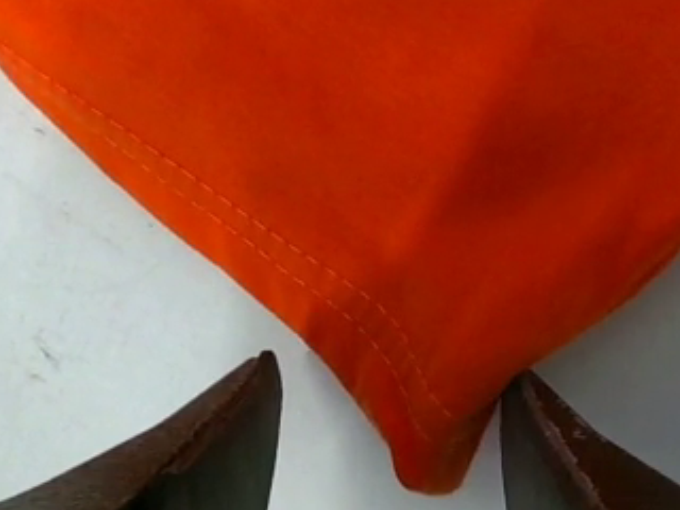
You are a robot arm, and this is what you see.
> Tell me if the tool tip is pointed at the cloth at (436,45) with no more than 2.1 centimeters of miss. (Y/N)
N
